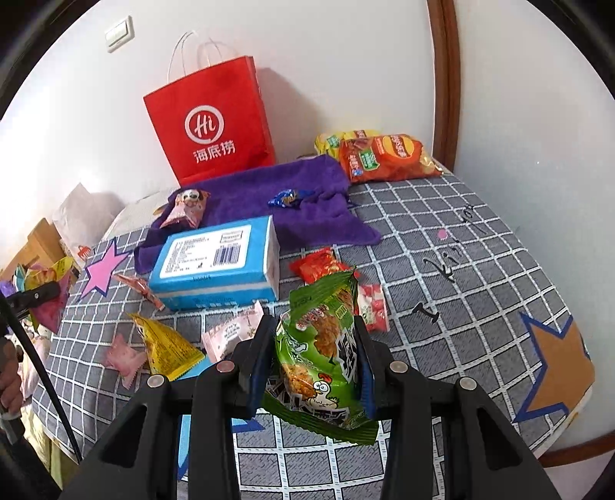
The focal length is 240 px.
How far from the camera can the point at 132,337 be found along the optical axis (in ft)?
0.80

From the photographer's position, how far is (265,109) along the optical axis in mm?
476

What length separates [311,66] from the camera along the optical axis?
0.41 meters

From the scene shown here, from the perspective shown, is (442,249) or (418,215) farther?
(418,215)

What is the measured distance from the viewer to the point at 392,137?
0.40 meters

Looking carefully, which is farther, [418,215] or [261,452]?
[418,215]

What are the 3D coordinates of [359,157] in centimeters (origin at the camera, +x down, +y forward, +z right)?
(-19.1, 39.9, 8.7)

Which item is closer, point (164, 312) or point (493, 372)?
point (493, 372)

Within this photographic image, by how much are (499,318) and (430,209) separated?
0.21m

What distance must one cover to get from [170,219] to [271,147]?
27.8 cm

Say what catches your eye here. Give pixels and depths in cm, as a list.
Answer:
- yellow packet [169, 346]: 20.1 cm
- purple towel [269, 200]: 39.3 cm
- blue tissue box [215, 265]: 23.4 cm
- orange chip bag [388, 158]: 39.3 cm
- red paper bag [211, 127]: 38.4 cm
- green snack packet [323, 346]: 8.7 cm

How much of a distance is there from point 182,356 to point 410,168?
46.1 cm

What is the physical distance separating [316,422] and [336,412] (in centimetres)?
1.2

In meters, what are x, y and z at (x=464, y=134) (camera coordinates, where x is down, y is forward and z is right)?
(-0.341, 0.467, 0.406)

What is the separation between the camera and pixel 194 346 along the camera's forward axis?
23.5 cm

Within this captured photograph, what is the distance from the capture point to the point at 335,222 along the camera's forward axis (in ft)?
0.97

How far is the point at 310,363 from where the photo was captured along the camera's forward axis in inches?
3.30

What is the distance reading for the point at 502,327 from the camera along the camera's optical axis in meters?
0.19
